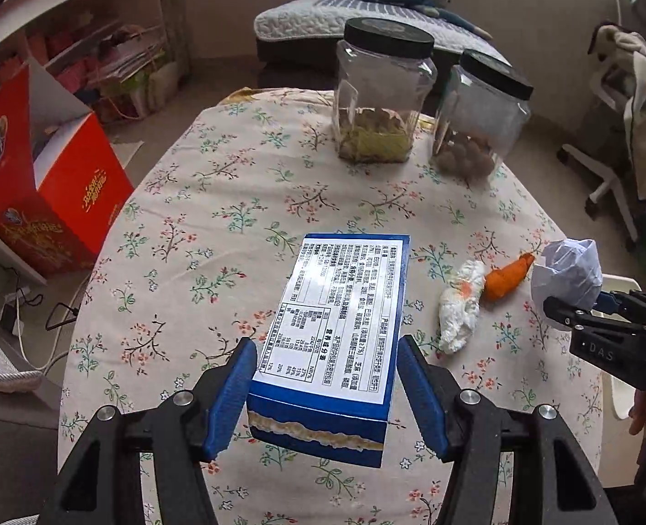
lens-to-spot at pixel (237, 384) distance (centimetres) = 8.8
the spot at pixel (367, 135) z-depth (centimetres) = 29.2
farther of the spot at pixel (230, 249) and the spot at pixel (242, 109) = spot at pixel (242, 109)
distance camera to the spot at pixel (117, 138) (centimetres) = 78.5
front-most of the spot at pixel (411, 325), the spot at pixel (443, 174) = spot at pixel (411, 325)
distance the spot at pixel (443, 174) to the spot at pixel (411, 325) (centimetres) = 20.5
